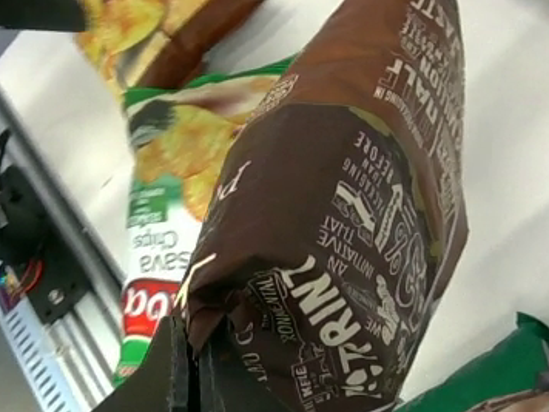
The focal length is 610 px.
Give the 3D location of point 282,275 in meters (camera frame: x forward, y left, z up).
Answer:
(0.135, -0.002, -0.016)

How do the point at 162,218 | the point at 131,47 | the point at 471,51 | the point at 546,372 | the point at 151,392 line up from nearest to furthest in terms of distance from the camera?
1. the point at 151,392
2. the point at 546,372
3. the point at 162,218
4. the point at 471,51
5. the point at 131,47

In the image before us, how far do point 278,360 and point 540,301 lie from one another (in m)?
0.336

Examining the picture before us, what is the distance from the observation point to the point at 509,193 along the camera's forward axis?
0.456 meters

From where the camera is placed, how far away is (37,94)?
69.9 centimetres

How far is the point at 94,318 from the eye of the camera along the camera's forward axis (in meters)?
0.567

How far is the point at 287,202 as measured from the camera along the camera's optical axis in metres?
0.144

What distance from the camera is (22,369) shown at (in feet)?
1.914

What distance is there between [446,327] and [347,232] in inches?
12.70

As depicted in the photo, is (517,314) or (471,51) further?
(471,51)

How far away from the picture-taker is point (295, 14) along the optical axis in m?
0.580

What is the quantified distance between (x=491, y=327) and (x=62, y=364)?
387 mm

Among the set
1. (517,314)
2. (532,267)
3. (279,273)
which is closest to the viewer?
(279,273)

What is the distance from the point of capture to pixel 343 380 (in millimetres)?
146

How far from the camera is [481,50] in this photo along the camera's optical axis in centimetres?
49.9

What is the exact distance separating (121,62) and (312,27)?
18.1 centimetres

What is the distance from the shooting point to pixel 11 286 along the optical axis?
62.3 cm

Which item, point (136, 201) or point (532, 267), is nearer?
point (532, 267)

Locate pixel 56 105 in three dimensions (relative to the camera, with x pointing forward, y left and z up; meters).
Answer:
(0.679, 0.251, 0.116)

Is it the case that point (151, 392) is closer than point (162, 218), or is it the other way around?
point (151, 392)

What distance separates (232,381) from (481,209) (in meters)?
0.396

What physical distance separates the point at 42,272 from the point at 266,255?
20.88 inches

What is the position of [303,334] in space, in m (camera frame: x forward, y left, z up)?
(0.142, -0.007, -0.030)
